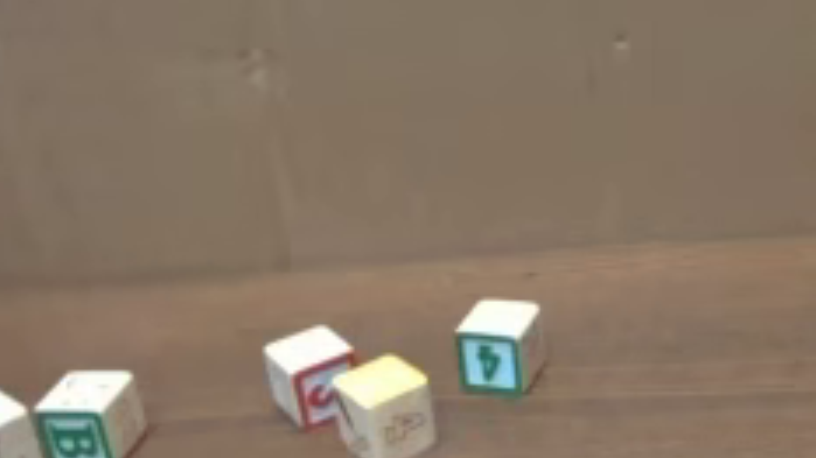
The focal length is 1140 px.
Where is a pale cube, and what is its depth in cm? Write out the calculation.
Location: (309, 354)
Endpoints: (300, 332), (328, 418)
Size in pixels = √((328 − 300)² + (418 − 332)²) = 90 px
Real size ≈ 3.9 cm
Depth = focal length × real size / size in pixels = 1140 × 3.9 / 90 = 49.4 cm
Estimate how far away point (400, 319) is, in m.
0.575
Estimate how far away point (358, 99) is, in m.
0.607
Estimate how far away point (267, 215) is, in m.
0.638
